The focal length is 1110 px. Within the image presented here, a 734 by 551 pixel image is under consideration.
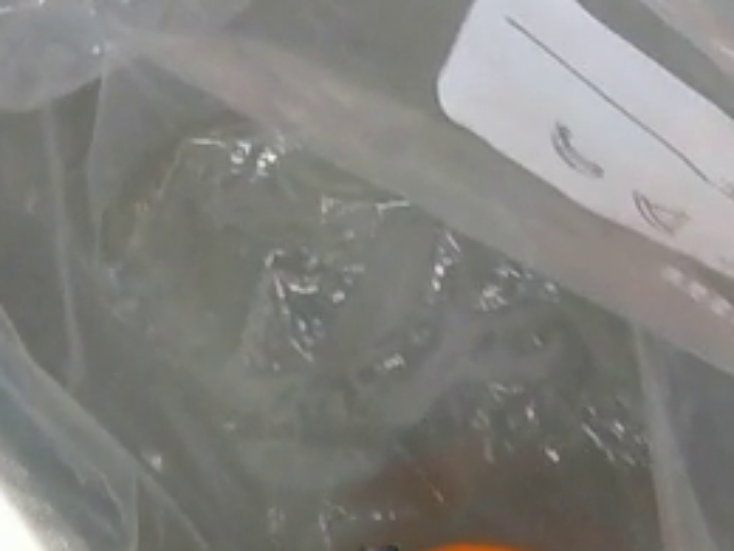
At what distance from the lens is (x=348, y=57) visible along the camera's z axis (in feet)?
0.904

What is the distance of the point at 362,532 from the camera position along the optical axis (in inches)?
10.06

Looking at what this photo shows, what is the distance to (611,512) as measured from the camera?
0.246 meters

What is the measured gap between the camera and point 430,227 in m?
0.267

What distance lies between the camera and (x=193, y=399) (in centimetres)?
26.8

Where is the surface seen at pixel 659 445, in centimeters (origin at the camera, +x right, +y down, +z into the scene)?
(6.7, 3.9, 24.7)

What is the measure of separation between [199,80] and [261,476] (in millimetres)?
95

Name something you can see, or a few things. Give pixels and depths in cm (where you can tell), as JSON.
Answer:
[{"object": "white label", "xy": [616, 120]}, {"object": "zip-top bag", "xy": [221, 176], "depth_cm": 27.7}]

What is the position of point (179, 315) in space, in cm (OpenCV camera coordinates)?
(-4.3, 1.0, 27.3)

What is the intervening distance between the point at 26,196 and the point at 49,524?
0.116 meters

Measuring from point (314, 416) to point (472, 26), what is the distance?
99 millimetres

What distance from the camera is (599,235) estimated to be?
257 mm

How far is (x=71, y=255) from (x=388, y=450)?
8.8 cm

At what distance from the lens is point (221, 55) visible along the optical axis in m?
0.281

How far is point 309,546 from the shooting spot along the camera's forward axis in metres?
0.257
